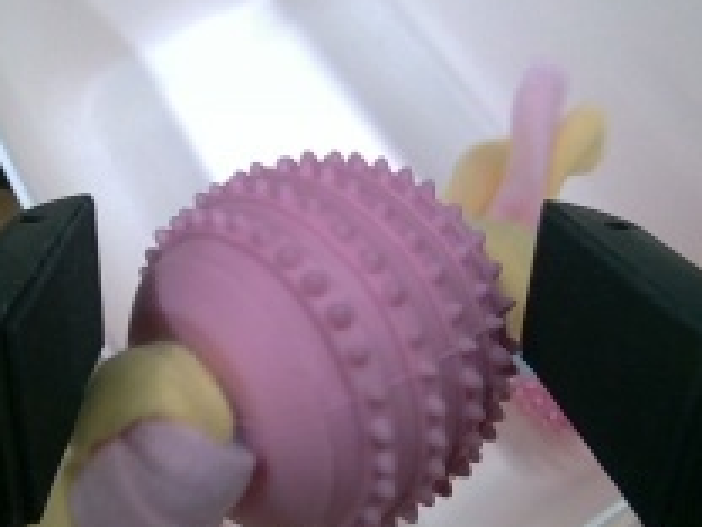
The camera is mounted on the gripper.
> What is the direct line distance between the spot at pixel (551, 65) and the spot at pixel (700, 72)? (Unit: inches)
roughly 2.4 inches
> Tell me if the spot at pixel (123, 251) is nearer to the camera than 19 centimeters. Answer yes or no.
no
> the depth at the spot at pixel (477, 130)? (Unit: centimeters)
roughly 30.5 centimeters
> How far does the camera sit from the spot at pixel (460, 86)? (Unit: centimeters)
roughly 31.2 centimeters
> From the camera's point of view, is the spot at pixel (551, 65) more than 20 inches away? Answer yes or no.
no
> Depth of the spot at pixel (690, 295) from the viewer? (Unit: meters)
roughly 0.081 meters
